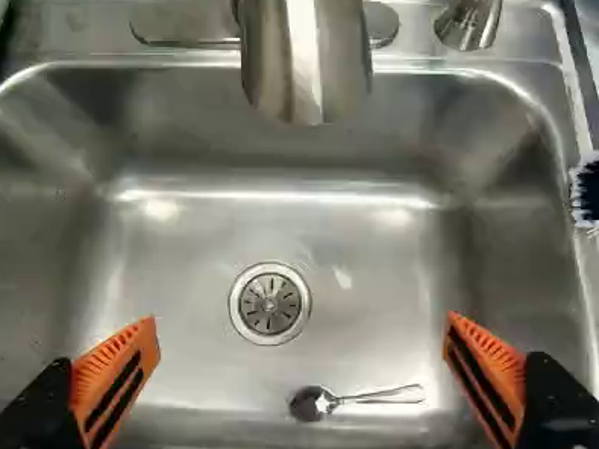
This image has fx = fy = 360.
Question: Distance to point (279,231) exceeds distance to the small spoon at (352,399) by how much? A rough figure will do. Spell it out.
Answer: Eighty-four millimetres.

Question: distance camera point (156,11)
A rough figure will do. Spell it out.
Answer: Three hundred sixty-five millimetres.

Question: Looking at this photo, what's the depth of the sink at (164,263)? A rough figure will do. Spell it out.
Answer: Four hundred ninety-eight millimetres.

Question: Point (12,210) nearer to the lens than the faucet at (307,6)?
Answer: No.

